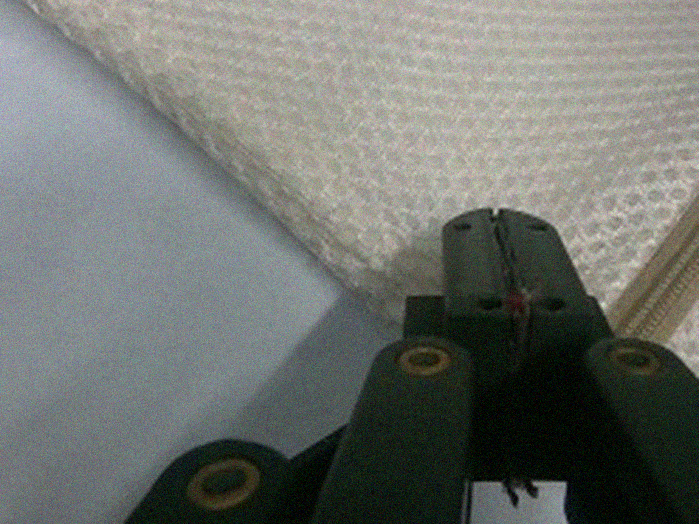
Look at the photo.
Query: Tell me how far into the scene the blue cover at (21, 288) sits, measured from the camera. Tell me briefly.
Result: I'd estimate 10.6 centimetres.
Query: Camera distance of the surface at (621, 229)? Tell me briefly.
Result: Approximately 11.0 centimetres.
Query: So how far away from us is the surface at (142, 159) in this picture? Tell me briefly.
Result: The surface at (142, 159) sits about 11.3 centimetres away.
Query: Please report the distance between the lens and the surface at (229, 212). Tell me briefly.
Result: Maybe 11.2 centimetres.
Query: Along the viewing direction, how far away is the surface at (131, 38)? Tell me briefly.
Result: About 11.4 centimetres from the camera.
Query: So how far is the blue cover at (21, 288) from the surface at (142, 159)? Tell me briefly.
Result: approx 2.8 centimetres
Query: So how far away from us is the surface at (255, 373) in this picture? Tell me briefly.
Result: Depth: 10.5 centimetres.
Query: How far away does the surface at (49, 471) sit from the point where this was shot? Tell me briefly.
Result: 9.9 centimetres or so.
